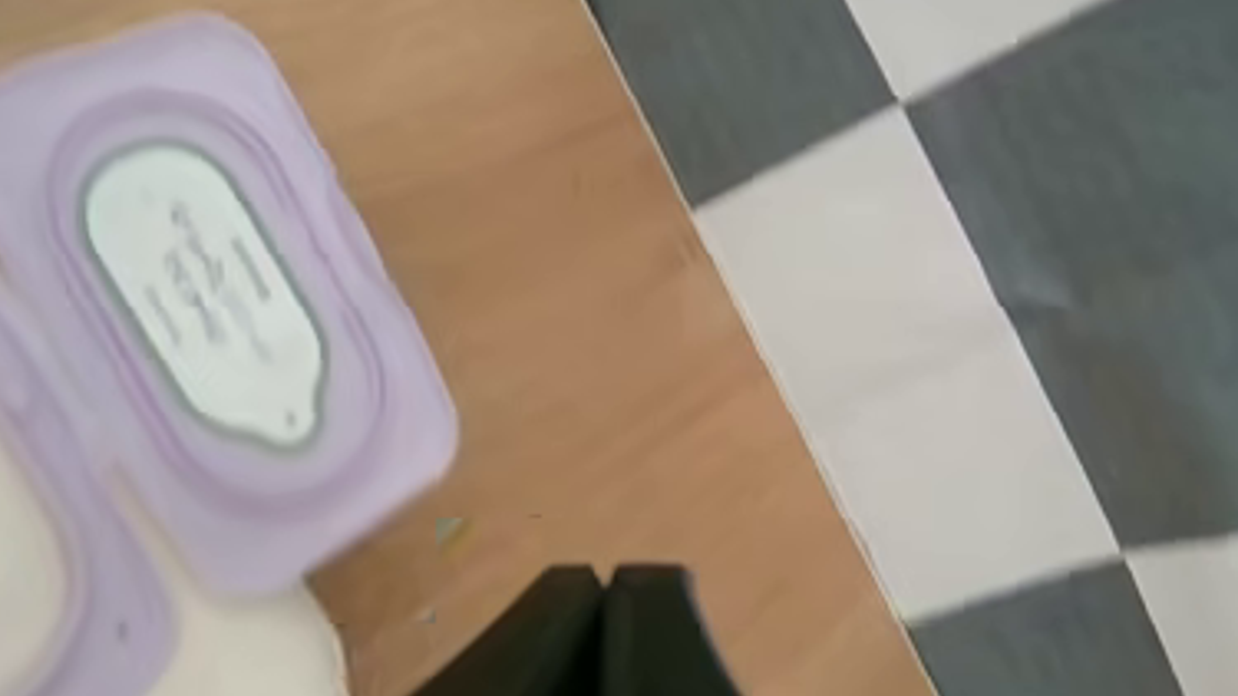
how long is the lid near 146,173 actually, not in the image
0.109 meters.
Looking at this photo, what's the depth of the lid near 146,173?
0.247 meters.
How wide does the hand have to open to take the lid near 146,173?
0.066 meters.
